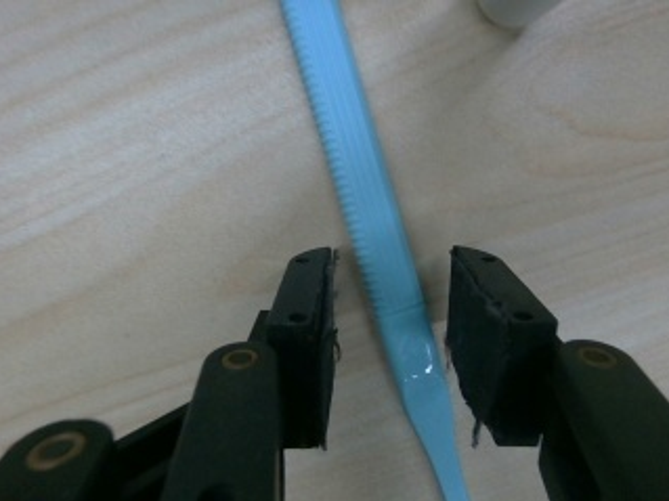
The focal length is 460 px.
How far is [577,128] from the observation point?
108 mm

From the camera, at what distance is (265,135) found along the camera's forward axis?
4.29 inches

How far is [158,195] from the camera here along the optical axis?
111 mm

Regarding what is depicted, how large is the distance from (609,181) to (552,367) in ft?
0.215

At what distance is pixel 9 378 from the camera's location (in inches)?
4.66

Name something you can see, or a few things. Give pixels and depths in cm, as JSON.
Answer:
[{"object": "light-blue plastic knife", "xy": [370, 210], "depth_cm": 10.9}]

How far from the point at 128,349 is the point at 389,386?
0.067 meters

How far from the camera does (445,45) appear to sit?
0.105 metres

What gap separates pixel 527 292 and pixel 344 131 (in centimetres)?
5.6

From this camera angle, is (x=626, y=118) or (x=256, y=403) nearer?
(x=256, y=403)

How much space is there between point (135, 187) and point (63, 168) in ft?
0.056

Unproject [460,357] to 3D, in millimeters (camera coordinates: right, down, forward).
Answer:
(25, 21, 87)

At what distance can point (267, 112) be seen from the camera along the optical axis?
10.8 cm

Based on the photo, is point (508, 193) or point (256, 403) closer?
point (256, 403)

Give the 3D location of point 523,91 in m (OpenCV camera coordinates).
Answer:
(0.045, -0.038, 0.107)

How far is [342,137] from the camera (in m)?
0.107

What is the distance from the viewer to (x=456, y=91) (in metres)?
0.107

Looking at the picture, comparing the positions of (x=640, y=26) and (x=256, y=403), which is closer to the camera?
(x=256, y=403)
